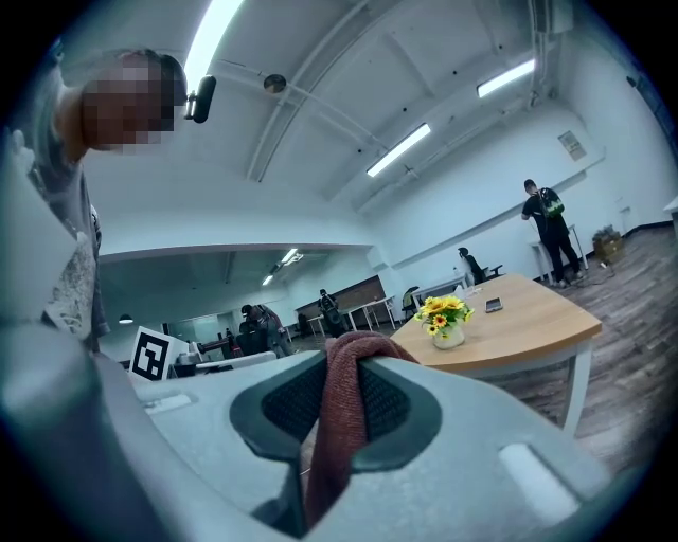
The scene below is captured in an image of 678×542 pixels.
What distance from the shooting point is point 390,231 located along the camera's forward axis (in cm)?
387.2

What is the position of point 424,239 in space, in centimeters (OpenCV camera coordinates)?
(186.3, -75.2, 334.2)

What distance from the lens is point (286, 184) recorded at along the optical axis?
108.71 inches

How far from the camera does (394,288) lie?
3.928 meters

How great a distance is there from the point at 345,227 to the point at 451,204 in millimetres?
2320

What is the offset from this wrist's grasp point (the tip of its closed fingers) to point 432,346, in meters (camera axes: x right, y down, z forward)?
(0.353, 0.227, 0.424)

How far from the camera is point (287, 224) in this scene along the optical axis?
2505 mm

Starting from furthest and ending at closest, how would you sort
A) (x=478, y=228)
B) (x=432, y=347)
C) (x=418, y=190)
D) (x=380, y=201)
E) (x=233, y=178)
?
(x=380, y=201)
(x=418, y=190)
(x=478, y=228)
(x=233, y=178)
(x=432, y=347)

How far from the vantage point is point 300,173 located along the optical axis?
2660 millimetres

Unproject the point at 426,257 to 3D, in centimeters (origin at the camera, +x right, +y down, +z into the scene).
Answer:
(195.9, -35.4, 344.5)

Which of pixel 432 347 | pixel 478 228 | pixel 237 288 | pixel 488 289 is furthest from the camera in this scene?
pixel 237 288

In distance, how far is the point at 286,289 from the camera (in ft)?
19.729

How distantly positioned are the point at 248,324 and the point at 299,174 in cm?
279.2

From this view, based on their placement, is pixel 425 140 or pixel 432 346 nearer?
pixel 432 346

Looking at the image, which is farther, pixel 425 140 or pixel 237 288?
pixel 237 288

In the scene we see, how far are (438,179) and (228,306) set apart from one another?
7350 mm

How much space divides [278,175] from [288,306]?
461.7cm

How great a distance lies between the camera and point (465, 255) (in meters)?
2.375

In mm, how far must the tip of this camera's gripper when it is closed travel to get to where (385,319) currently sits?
4477

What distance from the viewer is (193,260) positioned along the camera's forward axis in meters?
3.819

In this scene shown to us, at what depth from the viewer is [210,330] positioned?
15.605 feet

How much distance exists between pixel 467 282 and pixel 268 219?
375.6cm

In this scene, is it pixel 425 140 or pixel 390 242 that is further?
pixel 390 242

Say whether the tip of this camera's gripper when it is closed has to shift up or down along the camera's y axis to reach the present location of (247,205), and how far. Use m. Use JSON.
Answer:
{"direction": "up", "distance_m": 1.074}

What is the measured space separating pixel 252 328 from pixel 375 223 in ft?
12.083

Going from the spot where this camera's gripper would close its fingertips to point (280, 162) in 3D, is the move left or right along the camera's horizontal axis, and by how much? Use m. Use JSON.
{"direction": "left", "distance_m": 0.984}

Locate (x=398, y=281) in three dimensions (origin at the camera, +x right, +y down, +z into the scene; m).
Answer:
(1.468, 0.206, 3.974)
